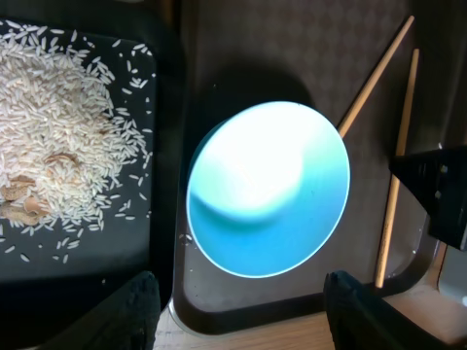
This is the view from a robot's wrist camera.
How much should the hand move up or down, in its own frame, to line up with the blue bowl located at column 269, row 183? Move the gripper 4.4 centimeters down.
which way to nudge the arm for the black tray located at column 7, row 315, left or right Left, that's it.
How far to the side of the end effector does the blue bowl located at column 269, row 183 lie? Close to 2.4 centimeters right.
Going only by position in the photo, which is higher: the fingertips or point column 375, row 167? In the photo, point column 375, row 167 appears higher than the fingertips.
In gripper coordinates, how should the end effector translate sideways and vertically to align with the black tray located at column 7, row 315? Move 14.5 centimeters left and 9.3 centimeters down.
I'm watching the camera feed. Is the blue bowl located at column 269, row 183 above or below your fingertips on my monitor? In the picture, the blue bowl located at column 269, row 183 is above the fingertips.
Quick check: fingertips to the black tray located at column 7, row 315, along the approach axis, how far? The black tray located at column 7, row 315: 6.6 centimeters.
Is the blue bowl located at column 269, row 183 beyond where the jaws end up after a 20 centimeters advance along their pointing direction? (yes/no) no
